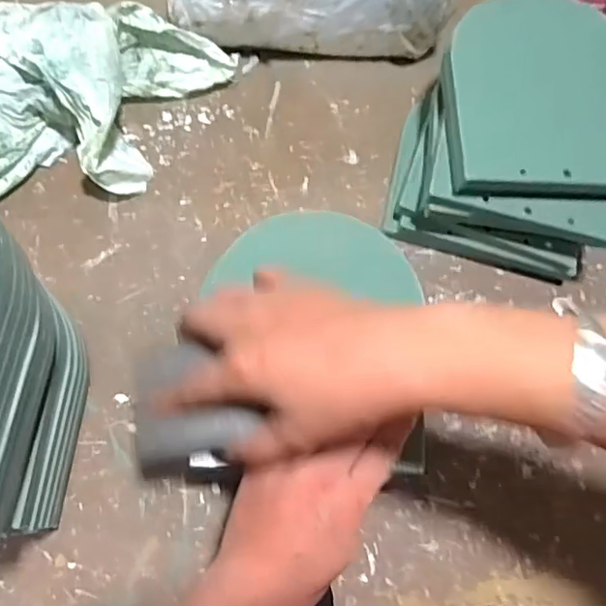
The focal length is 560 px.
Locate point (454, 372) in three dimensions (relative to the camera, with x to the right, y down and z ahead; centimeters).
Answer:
(6.4, 3.2, 25.7)

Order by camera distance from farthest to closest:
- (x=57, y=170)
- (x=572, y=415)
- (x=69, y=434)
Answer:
(x=57, y=170), (x=69, y=434), (x=572, y=415)

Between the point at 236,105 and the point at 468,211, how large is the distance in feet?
0.77

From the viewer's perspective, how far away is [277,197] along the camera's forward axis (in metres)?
0.51

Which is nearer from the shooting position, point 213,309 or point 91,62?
point 213,309

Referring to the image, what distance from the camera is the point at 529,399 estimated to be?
242mm

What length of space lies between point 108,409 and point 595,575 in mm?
386

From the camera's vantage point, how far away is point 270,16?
0.51 metres

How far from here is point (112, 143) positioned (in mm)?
483

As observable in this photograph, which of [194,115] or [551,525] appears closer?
[551,525]

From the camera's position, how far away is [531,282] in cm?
51.8

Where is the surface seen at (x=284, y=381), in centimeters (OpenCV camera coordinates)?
(-1.1, 3.9, 27.1)

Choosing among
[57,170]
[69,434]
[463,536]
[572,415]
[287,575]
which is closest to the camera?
[572,415]

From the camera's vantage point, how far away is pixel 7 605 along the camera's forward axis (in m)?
0.35

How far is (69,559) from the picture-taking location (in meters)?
0.37

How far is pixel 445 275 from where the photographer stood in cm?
50.8

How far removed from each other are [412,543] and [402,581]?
28 mm

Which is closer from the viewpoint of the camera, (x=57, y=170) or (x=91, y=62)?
(x=91, y=62)

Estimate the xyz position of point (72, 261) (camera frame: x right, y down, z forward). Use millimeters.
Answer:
(-198, -34, 454)

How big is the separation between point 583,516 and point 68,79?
520mm

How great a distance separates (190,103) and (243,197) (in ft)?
0.37

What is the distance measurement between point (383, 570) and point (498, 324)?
0.25 meters

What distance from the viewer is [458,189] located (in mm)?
438
